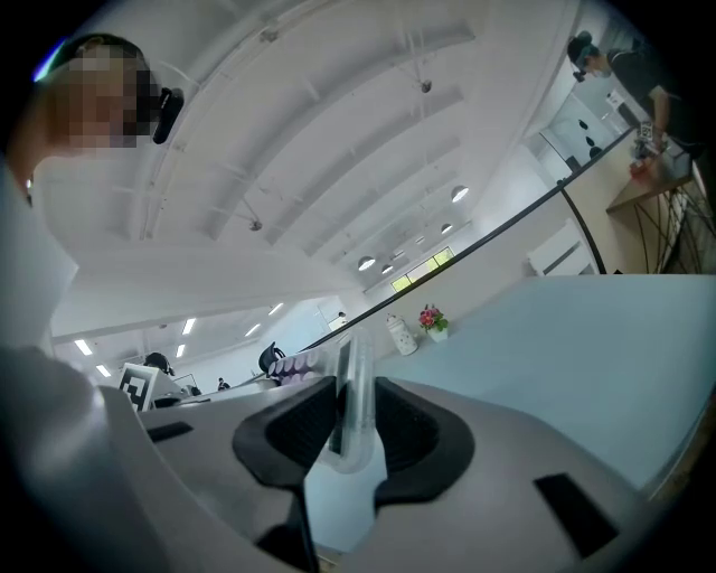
Q: Give the depth of pixel column 312, row 196 relative to the camera.
A: 3.19 meters
Q: which of the point at column 402, row 332 and pixel column 413, row 219 does the camera see from farther away
A: Pixel column 413, row 219
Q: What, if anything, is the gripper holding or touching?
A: The gripper is holding a clear, transparent tube-like object between its dark jaws.
Q: What is the depth separation between the point at column 351, row 409 and the flowers at column 433, row 320, the farther of the two?
A: 0.49 meters
Q: I'd like the distance from the camera to pixel column 384, row 372.
A: 0.66 meters
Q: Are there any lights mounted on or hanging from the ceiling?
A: Yes, several lights are visible at the ceiling.
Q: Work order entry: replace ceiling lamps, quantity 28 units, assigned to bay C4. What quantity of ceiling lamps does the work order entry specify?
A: 28 units
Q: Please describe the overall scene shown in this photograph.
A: The photograph shows a bright indoor workspace with a white beamed ceiling, seen at a tilt through a wide-angle lens. A gripper with dark jaws is in the foreground, with a pale blue surface beyond it and a few small objects, including a potted plant, in the middle distance. One person is close to the camera on the left, and another is working at a table in the upper right.
